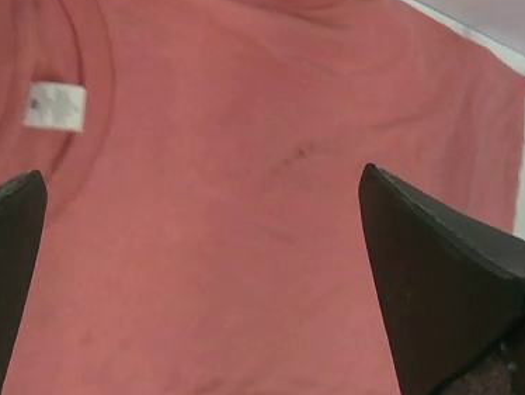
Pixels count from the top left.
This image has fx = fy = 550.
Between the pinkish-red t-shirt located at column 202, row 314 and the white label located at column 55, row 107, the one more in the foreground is the white label.
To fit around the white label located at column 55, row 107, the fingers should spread 3.2 cm.
